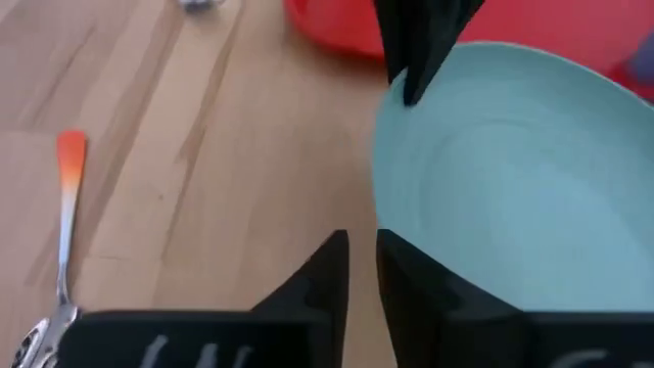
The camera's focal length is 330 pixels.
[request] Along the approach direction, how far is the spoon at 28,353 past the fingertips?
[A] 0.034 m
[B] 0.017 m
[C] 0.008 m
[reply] A
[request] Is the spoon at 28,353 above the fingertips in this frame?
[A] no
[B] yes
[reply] A
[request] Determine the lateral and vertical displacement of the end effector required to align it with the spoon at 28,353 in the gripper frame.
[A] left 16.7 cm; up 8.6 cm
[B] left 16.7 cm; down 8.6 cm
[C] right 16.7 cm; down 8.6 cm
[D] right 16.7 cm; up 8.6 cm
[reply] B
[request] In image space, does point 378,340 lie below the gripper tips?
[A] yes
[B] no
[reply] A
